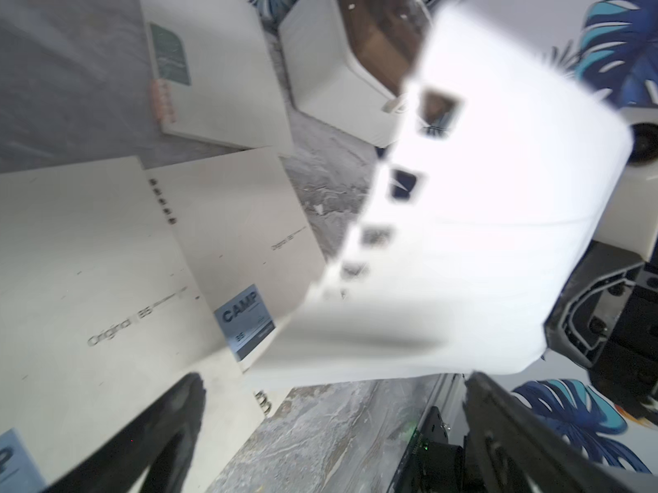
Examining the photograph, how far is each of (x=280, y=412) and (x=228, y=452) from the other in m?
0.063

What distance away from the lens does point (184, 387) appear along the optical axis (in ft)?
0.276

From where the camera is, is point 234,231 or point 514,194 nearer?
point 514,194

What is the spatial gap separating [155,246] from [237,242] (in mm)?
82

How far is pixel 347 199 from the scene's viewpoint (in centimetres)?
51.7

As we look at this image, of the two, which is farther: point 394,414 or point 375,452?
point 394,414

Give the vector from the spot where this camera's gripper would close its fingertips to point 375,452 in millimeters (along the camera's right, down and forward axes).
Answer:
(65, 232, 313)

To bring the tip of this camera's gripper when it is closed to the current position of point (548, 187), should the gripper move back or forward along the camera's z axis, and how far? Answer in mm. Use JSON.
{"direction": "back", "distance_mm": 24}

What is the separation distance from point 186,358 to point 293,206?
0.724 feet

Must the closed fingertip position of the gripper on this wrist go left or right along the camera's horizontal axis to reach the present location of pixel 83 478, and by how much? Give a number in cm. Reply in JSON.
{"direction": "left", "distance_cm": 5.0}

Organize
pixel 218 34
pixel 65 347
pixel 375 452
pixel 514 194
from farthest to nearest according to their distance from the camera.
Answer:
pixel 375 452 > pixel 218 34 > pixel 65 347 > pixel 514 194

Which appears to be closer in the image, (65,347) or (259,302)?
(65,347)

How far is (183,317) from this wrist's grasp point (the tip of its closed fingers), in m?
0.211

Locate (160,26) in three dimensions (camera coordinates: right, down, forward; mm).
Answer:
(-192, -236, 310)

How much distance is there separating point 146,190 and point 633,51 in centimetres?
77.3

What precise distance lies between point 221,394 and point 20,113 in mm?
264

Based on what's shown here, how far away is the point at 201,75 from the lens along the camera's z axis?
1.086ft

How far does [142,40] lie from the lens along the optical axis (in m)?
0.291

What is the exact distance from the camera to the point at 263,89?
41.0 centimetres

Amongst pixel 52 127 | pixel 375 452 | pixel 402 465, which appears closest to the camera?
pixel 52 127

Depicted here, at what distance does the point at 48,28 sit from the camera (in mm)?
234

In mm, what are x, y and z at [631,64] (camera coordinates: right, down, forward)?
(531, -299, 452)

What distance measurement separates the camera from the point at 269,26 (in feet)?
1.547

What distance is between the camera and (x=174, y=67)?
31.1 centimetres

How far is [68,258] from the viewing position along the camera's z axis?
0.210 meters

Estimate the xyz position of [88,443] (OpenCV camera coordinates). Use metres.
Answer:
(-0.163, 0.125, 0.199)

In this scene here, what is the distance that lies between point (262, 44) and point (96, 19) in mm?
232
